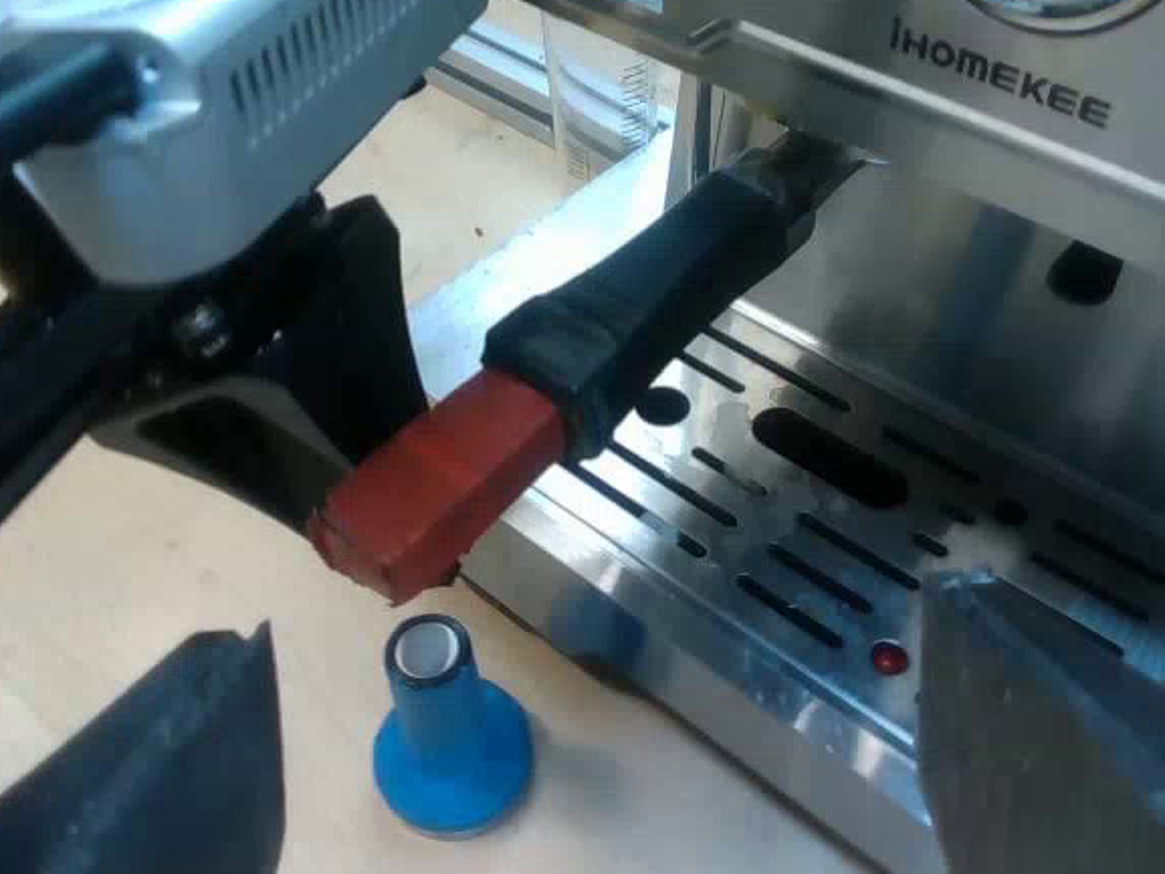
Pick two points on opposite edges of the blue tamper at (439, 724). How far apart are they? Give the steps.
Actual size ≈ 4.7 cm
Edges: (380, 724), (530, 724)
Apparent size = 530 − 380 = 150 px
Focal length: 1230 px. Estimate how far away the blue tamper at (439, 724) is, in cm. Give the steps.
Depth = focal length × actual size / apparent size = 1230 × 4.7 / 150 = 38.5 cm
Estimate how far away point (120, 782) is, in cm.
8.1
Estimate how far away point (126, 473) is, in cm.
48.3
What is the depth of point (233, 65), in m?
0.127
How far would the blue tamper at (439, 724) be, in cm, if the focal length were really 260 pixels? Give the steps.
Depth = focal length × actual size / apparent size = 260 × 4.7 / 150 = 8.1 cm
